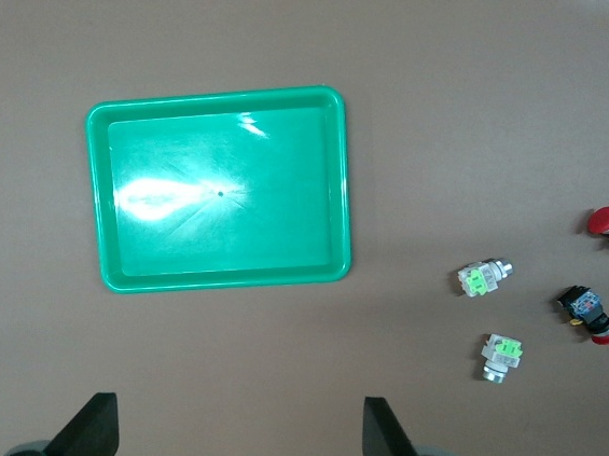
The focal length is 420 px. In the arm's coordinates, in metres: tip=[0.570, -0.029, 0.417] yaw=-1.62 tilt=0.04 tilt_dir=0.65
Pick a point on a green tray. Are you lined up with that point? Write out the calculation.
Green tray: at (220, 189)
Spot straight below the gripper: (268, 289)
Error right in the picture ≈ -0.062 m
Error up in the picture ≈ 0.140 m
Picture right, in the arm's axes = (cos(yaw), sin(yaw)) = (cos(-1.62), sin(-1.62)) = (-0.049, -0.999)
Picture up, in the arm's axes = (-sin(yaw), cos(yaw)) = (0.999, -0.049)
Move = error right · picture right + error up · picture up = -0.062 · (-0.049, -0.999) + 0.140 · (0.999, -0.049) = (0.143, 0.055) m
Target = tip + move = (0.570, -0.029) + (0.143, 0.055) = (0.713, 0.026) m
Length of the move = √(0.143² + 0.055²) = 0.153 m
Lined up (within 0.02 m)? 0.153 ≥ 0.02, so no
